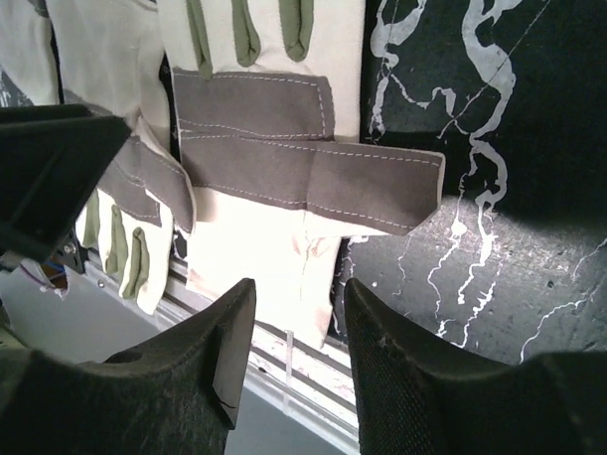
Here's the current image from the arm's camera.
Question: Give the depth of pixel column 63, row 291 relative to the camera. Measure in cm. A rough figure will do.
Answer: 50 cm.

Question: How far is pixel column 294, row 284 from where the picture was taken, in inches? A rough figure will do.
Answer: 10 in.

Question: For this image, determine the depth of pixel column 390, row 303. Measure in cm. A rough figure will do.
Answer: 22 cm.

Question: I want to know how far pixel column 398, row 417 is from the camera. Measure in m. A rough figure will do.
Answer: 0.06 m.

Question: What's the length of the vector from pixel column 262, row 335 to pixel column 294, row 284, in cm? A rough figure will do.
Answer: 8 cm.

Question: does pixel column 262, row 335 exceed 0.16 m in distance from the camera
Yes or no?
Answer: Yes.

